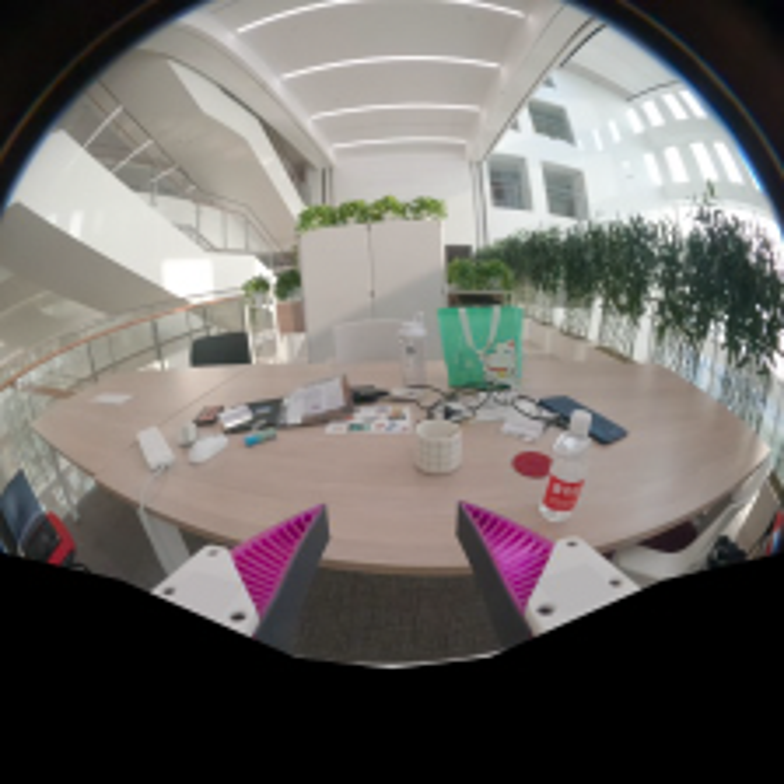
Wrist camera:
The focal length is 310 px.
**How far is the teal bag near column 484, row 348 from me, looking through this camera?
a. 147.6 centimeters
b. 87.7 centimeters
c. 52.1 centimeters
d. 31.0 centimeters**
b.

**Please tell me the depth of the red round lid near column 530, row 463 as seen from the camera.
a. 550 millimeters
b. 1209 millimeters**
a.

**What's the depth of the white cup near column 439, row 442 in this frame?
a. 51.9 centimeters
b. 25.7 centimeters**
a.

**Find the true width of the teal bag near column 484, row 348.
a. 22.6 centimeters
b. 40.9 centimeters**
a.

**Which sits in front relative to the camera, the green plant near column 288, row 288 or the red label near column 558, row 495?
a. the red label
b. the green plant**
a.

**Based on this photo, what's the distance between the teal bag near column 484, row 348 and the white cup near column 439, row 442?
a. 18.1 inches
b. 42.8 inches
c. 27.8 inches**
a.

